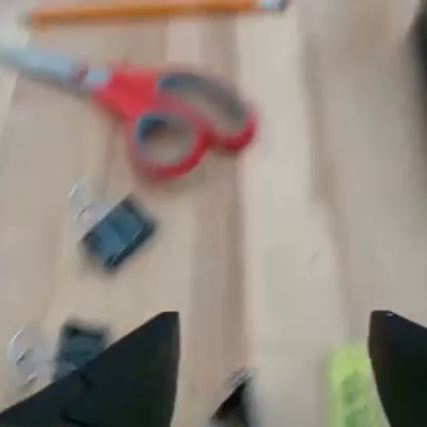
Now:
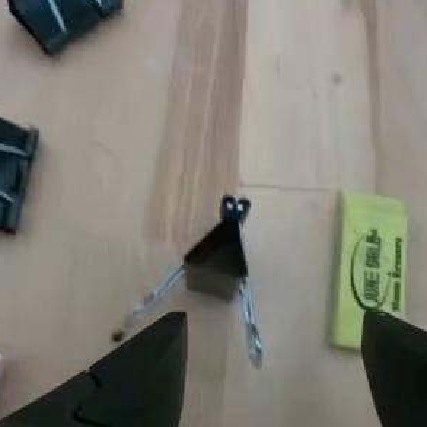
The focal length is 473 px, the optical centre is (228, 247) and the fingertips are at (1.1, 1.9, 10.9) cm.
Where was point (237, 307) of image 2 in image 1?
out of view
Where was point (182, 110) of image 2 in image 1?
[205, 298]
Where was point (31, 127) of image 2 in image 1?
[100, 325]
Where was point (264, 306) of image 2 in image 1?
out of view
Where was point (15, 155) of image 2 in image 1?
[92, 350]
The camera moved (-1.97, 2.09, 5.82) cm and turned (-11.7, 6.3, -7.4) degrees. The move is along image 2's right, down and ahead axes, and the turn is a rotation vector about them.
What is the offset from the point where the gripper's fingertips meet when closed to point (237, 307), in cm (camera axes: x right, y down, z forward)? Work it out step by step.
Same point in image 1: out of view, so can't triangulate
Depth by eye: about 13.9 cm
Right of the camera = (x - centre x) * depth / focal length = (237 - 228) * 13.9 / 473 = 0.3 cm
Down from the camera = (y - centre y) * depth / focal length = (307 - 247) * 13.9 / 473 = 1.8 cm
Offset = (right, down, depth) - fingertips = (0.3, 1.8, 13.9) - (1.1, 1.9, 10.9) = (-0.8, -0.1, 3.0) cm
Is that point where the fingertips would close? no
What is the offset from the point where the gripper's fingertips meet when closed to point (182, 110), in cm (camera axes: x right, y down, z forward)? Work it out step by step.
Same point in image 1: (205, 298)
Lens distortion: small
Corrected for the turn = (205, 298) rotated by (11.7, -6.3, 7.4) degrees = (152, 194)
Disparity in y = 194 - 110 = 84 px
Pixels from centre = 194 - 247 = -53 px
Depth = (focal length * move down - pixels from centre * move ahead) / disparity = (473 * 2.09 - (-53) * 5.82) / 84 = (988.57 - (-308.46)) / 84 = 1297.03 / 84 = 15.4 cm
Right of the camera = (x - centre x) * depth / focal length = (182 - 228) * 15.4 / 473 = -1.5 cm
Down from the camera = (y - centre y) * depth / focal length = (110 - 247) * 15.4 / 473 = -4.5 cm
Offset = (right, down, depth) - fingertips = (-1.5, -4.5, 15.4) - (1.1, 1.9, 10.9) = (-2.6, -6.4, 4.5) cm
Is that point where the fingertips would close? no
